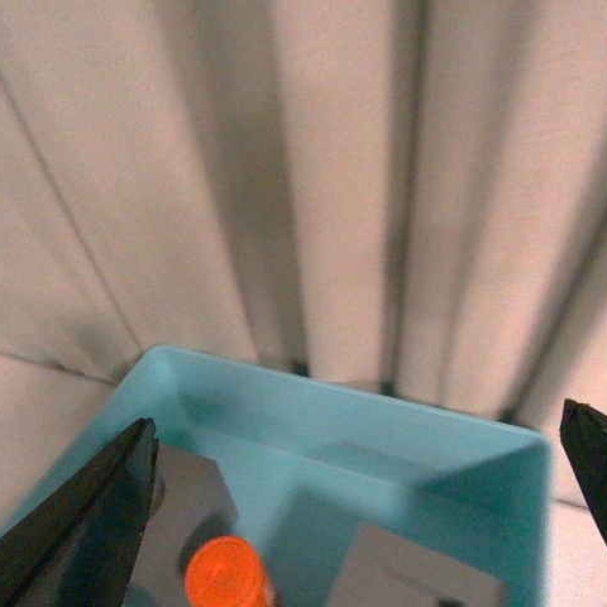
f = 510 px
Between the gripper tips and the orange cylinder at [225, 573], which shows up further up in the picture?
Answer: The gripper tips.
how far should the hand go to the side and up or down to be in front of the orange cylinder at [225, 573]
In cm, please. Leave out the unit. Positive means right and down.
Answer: [-5.0, 20.8]
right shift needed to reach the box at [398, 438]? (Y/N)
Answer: Y.
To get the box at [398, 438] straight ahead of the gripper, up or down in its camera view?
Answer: down
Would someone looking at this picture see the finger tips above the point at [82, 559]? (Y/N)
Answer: Y.
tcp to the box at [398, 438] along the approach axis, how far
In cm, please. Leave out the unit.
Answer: 18.9
